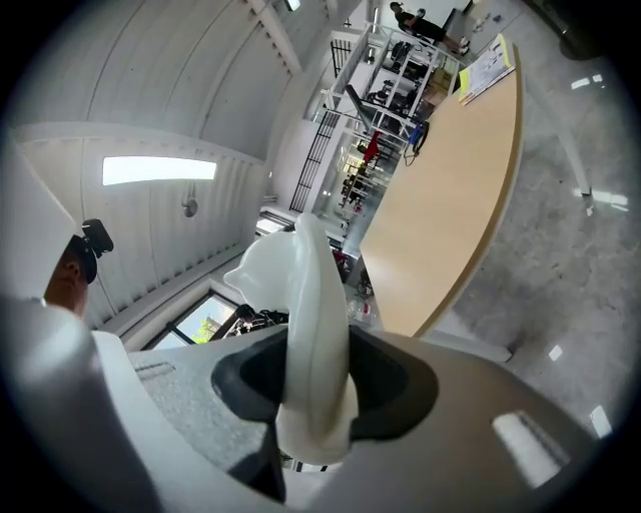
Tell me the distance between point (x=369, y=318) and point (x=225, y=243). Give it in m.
Roughly 2.79 m.
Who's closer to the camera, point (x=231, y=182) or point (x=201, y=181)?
Point (x=201, y=181).
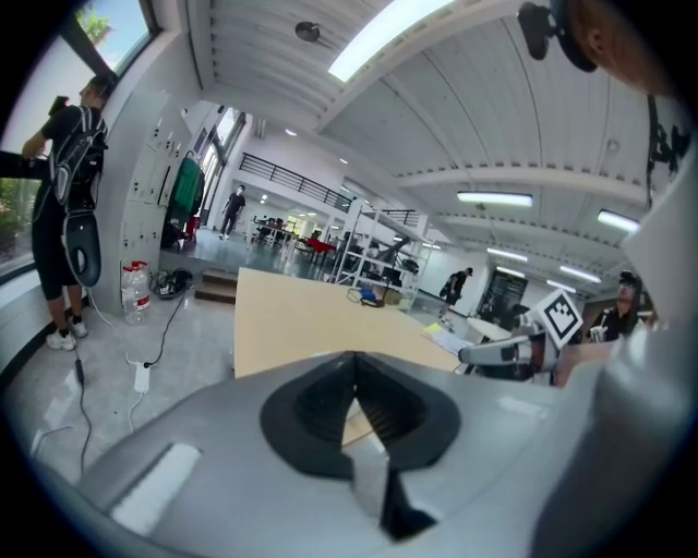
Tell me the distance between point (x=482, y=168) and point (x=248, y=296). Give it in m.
Roughly 3.01 m.
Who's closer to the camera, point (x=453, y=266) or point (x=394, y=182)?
Point (x=394, y=182).
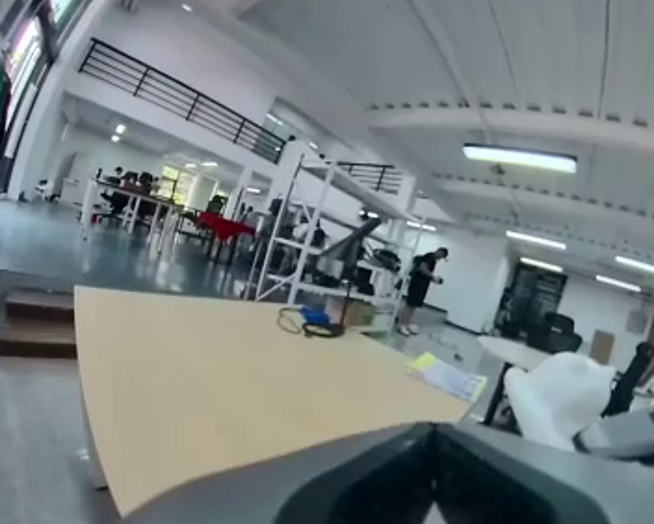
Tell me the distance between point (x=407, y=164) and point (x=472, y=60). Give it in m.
Roughly 2.30 m.
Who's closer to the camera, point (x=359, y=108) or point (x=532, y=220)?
Point (x=359, y=108).
